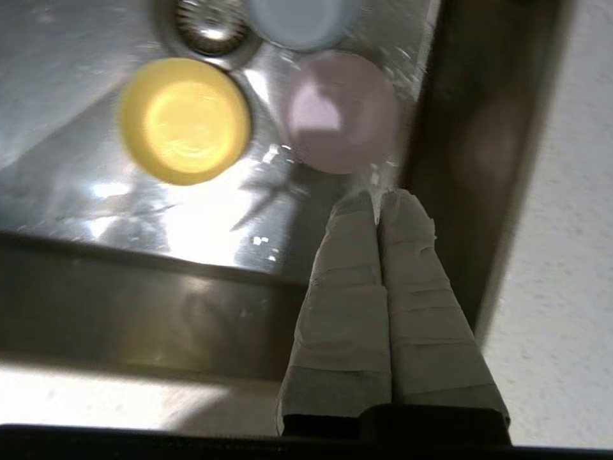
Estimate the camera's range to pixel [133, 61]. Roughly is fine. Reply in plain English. Somewhere near 43 cm.
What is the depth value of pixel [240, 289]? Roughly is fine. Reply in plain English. Somewhere near 45 cm.
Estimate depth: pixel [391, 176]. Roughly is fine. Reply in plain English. Approximately 47 cm.
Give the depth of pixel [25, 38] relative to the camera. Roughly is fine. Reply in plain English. Roughly 42 cm from the viewpoint.
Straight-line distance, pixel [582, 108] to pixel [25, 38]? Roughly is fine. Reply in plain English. I get 50 cm.
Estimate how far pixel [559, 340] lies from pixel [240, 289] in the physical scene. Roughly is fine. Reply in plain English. roughly 31 cm
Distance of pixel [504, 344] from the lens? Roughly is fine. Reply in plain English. That's 28 cm.
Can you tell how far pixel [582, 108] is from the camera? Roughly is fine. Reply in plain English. I'd estimate 27 cm.
